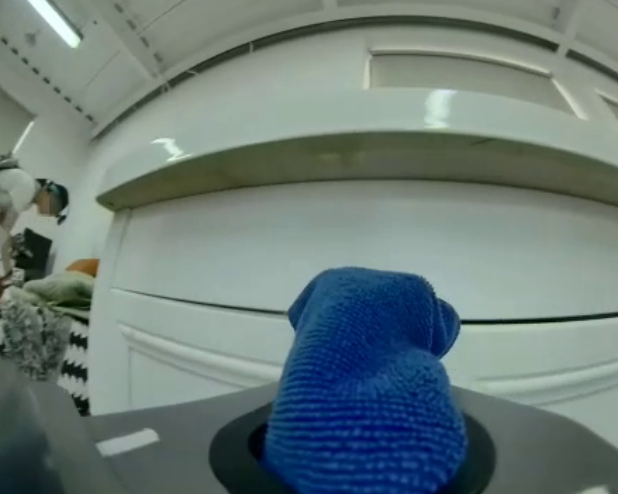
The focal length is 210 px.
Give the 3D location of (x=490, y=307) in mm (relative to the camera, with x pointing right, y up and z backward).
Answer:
(98, -33, -86)

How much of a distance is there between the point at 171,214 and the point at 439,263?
22.4 cm

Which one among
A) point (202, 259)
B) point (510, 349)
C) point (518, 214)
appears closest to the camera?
point (510, 349)

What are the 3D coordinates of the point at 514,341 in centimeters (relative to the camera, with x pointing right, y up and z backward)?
(11.0, -5.1, -7.5)

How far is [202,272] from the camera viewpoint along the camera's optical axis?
0.155 metres

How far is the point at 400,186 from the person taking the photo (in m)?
0.128

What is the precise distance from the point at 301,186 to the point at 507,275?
0.146m

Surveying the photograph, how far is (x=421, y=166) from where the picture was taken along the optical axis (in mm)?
116

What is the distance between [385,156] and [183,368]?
0.660 ft

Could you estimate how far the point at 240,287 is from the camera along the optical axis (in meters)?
0.140

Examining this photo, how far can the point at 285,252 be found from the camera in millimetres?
138

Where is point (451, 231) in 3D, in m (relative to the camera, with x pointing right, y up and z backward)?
(0.084, 0.011, -0.108)

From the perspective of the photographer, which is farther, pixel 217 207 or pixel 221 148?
pixel 217 207

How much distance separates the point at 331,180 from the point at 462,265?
0.332 feet

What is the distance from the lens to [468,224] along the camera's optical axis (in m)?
0.106

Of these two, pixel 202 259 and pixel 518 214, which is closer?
pixel 518 214

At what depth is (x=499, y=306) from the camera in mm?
85

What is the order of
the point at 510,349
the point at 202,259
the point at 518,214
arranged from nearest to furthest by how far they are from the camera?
the point at 510,349 < the point at 518,214 < the point at 202,259

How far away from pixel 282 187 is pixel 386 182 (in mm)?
74

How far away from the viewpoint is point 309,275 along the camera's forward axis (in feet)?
0.419

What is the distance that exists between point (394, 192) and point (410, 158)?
0.024m

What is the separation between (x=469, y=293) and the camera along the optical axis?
0.306ft

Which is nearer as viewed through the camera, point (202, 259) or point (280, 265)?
point (280, 265)
